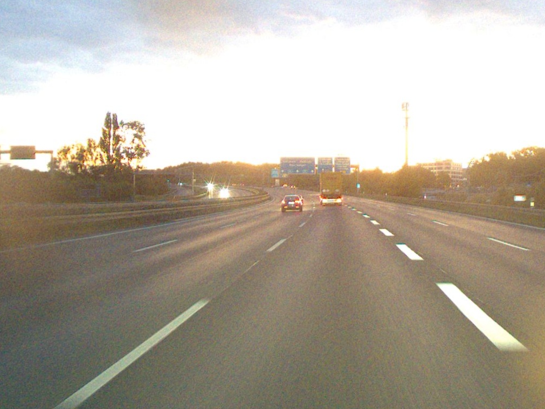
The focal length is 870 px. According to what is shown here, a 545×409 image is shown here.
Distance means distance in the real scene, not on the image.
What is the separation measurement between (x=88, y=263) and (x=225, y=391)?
45.7 ft

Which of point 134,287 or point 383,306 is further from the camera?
point 134,287

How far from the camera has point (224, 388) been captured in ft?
23.7

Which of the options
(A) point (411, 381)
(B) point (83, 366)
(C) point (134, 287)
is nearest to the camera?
(A) point (411, 381)

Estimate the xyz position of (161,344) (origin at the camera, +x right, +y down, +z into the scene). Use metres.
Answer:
(-1.14, 1.39, 9.29)

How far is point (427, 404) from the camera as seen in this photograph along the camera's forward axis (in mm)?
6434

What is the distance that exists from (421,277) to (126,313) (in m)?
6.55

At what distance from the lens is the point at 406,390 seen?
6.98 metres

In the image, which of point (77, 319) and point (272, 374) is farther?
point (77, 319)

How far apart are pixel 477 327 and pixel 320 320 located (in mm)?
2002

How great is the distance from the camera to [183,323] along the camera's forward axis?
10.9m

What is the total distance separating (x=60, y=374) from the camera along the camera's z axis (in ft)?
25.6

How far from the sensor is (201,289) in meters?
14.8

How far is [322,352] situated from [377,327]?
1700 mm

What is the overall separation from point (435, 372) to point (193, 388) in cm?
213

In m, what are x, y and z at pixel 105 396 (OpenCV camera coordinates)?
(-1.28, 1.41, 6.90)

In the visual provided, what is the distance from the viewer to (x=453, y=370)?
7.73 metres

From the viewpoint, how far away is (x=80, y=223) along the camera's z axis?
3808 cm

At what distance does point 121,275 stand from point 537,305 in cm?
871

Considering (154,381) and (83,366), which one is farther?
(83,366)

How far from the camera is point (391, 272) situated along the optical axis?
17.6 metres

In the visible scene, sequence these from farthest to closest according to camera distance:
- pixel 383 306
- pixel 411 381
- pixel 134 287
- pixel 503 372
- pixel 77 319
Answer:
1. pixel 134 287
2. pixel 383 306
3. pixel 77 319
4. pixel 503 372
5. pixel 411 381

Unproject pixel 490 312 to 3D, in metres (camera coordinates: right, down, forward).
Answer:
(2.90, 1.37, 11.42)
